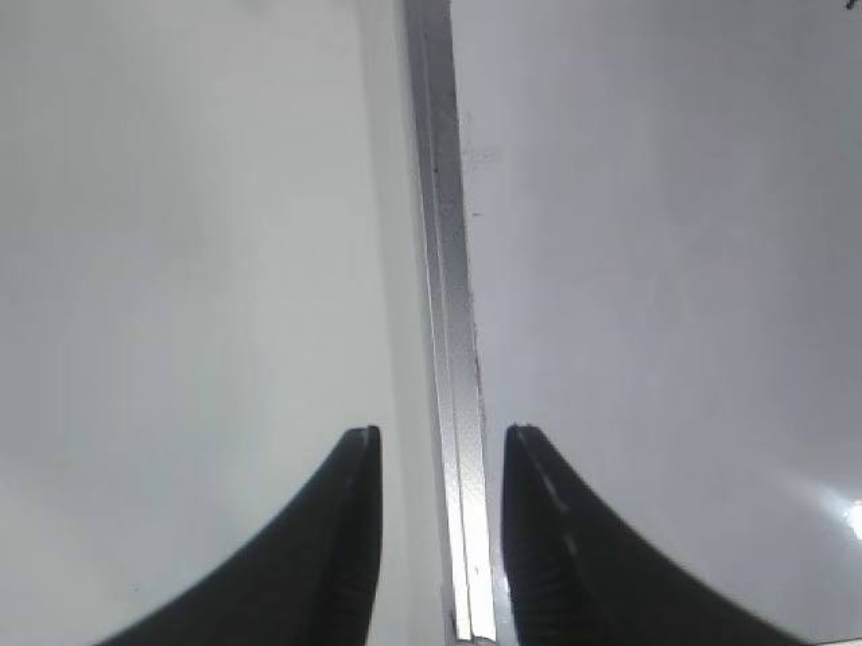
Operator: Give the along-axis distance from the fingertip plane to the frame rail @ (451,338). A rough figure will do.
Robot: roughly 0.19 m
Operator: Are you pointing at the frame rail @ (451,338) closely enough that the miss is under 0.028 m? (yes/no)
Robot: no
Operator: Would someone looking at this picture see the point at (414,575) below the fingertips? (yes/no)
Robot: yes
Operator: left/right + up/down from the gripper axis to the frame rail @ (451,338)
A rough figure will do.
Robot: 0.01 m right; 0.06 m down
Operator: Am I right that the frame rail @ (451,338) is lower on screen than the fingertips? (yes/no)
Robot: no
